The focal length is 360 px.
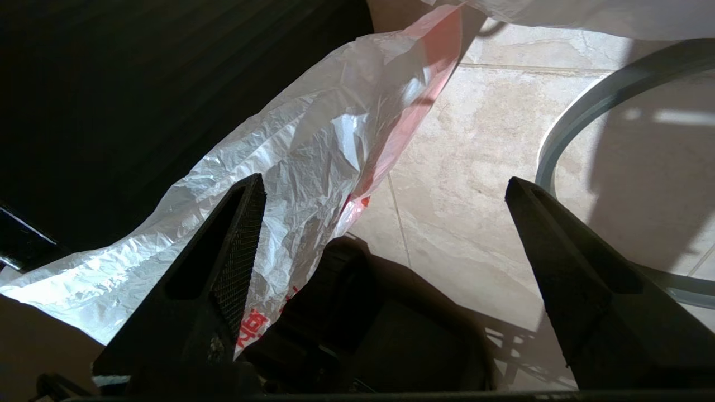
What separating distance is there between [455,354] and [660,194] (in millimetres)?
450

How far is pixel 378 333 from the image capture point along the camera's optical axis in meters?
0.592

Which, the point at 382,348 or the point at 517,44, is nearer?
the point at 517,44

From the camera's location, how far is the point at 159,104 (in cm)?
17.5

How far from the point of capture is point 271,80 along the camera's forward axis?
0.224 metres

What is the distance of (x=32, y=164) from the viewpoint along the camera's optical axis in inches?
5.45

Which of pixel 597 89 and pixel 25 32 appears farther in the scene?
pixel 597 89

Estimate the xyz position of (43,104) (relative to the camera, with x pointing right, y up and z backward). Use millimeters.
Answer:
(-125, 40, -144)

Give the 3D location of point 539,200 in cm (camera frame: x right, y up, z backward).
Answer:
(5.5, 0.1, -10.9)

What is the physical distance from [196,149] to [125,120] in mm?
33

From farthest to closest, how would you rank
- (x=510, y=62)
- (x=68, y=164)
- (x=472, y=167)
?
(x=472, y=167)
(x=510, y=62)
(x=68, y=164)

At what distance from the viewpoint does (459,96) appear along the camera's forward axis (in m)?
0.321

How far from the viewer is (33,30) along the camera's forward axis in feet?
0.492

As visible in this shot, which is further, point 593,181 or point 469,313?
point 469,313

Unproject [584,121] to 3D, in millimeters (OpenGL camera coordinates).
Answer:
(165, 60, -261)

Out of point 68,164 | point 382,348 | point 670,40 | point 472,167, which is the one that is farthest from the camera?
point 382,348

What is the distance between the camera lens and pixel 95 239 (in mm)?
150

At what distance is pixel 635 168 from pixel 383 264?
439 millimetres

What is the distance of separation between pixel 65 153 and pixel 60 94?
2.5 cm

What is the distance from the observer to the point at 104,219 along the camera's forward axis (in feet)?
0.503

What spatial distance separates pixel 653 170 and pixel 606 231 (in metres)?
0.083

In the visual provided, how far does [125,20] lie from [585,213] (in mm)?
360

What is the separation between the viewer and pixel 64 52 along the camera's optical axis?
0.154m
